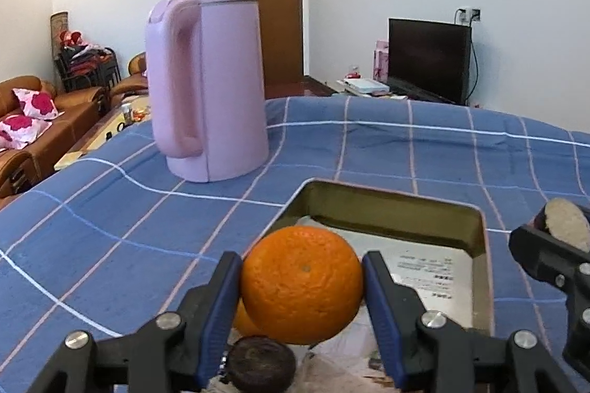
Sliding a ruler held flat across the picture from its top edge downward, which of the tall pink kettle or the small orange fruit at [299, 274] does the ruler reach first?
A. the small orange fruit
B. the tall pink kettle
B
Moving straight at a fixed speed, which of the tall pink kettle or the small orange fruit at [299, 274] would take the camera more seconds to touch?
A. the small orange fruit
B. the tall pink kettle
B
Starting a slow upward pan at the bottom of the picture, which would a viewer see before the other: the tall pink kettle or the small orange fruit at [299, 274]?
A. the small orange fruit
B. the tall pink kettle
A
If the small orange fruit at [299, 274] were nudged slightly leftward in the image, would it get farther sideways from the tall pink kettle?
A. yes
B. no
B
To crop this photo so the small orange fruit at [299, 274] stays in but the tall pink kettle is cut off, which side should I trim from, left or right?
A. left
B. right
A
Would it be wrong to call the small orange fruit at [299, 274] the smaller one compared with the tall pink kettle?
A. no
B. yes
A
